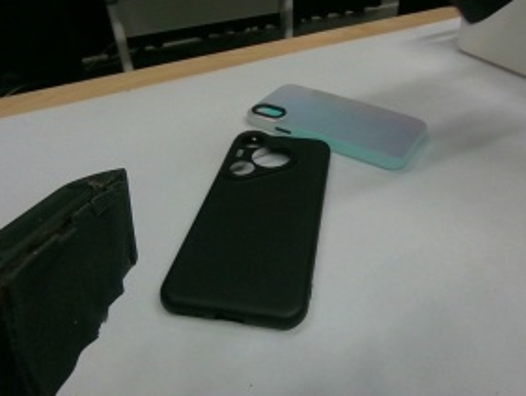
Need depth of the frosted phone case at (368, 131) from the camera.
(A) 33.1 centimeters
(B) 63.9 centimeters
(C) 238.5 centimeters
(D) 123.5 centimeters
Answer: A
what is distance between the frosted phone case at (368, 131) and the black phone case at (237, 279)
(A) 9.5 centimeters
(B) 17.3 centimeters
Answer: B
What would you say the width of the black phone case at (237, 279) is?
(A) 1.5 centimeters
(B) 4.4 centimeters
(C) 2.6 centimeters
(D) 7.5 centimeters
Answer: D
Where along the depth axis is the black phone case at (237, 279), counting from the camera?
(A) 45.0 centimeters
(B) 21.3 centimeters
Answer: B
